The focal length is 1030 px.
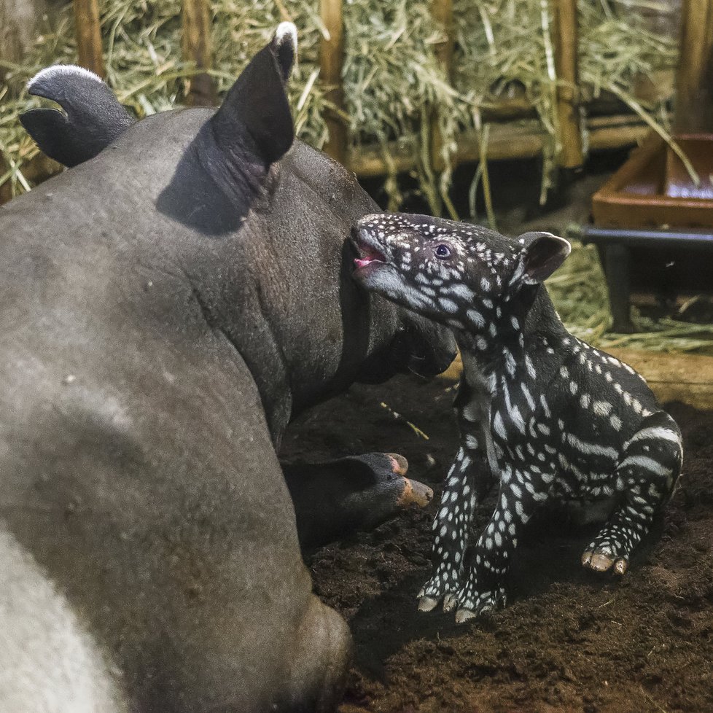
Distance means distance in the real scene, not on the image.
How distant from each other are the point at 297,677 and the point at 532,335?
1.18m

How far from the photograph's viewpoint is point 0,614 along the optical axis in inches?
78.5

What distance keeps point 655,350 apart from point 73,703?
11.2 ft

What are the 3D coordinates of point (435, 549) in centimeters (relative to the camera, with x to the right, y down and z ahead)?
(23, 57, 305)

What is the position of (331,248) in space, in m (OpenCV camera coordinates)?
(-0.07, -0.30, 2.85)

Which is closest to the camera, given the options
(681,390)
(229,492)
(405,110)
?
(229,492)

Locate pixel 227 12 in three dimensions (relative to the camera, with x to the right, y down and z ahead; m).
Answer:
(-0.65, -1.74, 5.22)

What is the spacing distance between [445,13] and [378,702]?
3945 millimetres

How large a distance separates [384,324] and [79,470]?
1.24 m

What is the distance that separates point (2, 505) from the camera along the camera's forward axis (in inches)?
78.7

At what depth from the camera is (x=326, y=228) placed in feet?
9.40

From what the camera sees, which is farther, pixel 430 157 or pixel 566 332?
pixel 430 157

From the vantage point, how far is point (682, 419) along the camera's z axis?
3967 millimetres

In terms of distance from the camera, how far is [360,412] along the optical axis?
13.8 ft

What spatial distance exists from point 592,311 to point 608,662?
9.60 ft

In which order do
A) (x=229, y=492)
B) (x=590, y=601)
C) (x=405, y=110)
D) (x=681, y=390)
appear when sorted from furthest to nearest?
(x=405, y=110)
(x=681, y=390)
(x=590, y=601)
(x=229, y=492)

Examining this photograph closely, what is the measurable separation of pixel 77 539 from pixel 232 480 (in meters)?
0.39

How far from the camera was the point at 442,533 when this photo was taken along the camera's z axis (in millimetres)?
3029

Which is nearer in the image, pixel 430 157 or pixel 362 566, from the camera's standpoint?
pixel 362 566

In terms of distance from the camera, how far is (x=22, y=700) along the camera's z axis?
2010 millimetres

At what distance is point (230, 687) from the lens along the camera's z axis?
86.7 inches

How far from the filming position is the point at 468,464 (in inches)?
122

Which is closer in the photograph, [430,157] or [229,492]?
[229,492]
